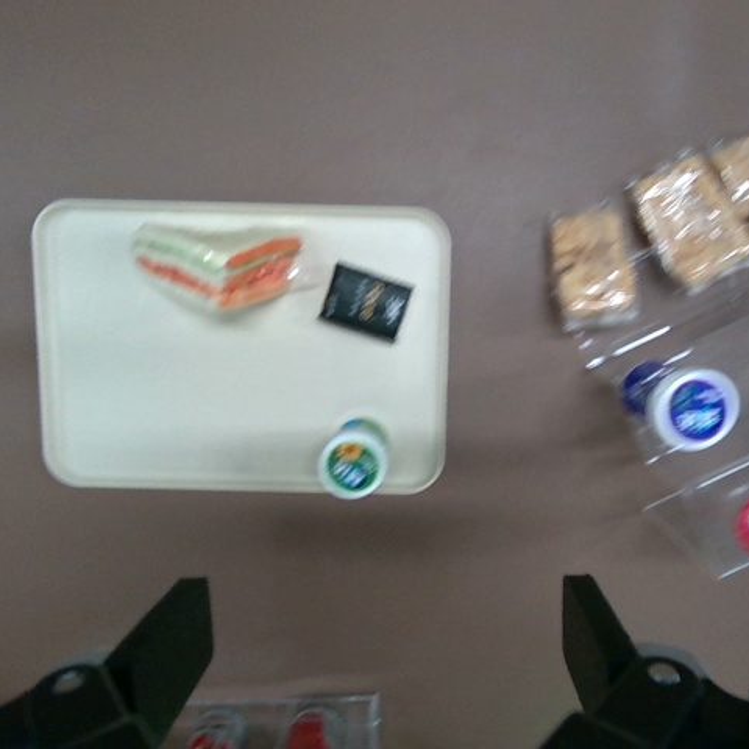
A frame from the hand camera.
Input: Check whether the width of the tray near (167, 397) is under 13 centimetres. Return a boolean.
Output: False
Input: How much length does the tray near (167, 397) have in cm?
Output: 38.8
